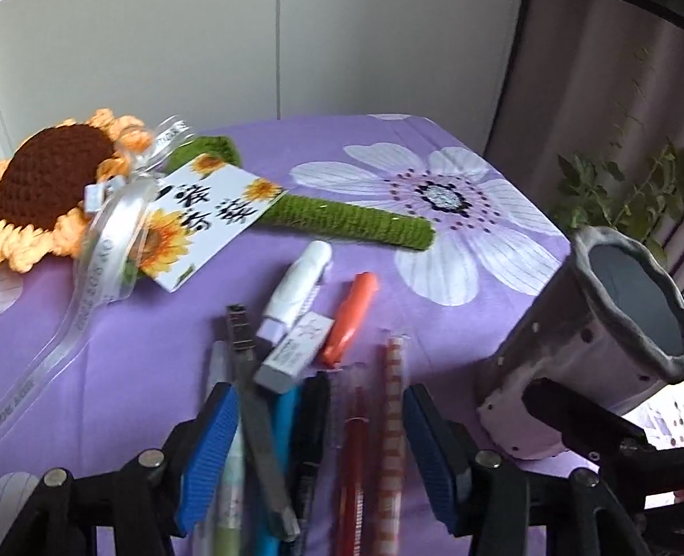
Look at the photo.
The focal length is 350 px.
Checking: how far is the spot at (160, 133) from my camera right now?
approximately 24.8 centimeters
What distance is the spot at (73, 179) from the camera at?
approximately 20.2 centimeters
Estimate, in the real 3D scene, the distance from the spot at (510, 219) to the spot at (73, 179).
approximately 37.2 centimeters
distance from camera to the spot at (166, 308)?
approximately 19.4 centimeters
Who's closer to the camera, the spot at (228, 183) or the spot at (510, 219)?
the spot at (228, 183)
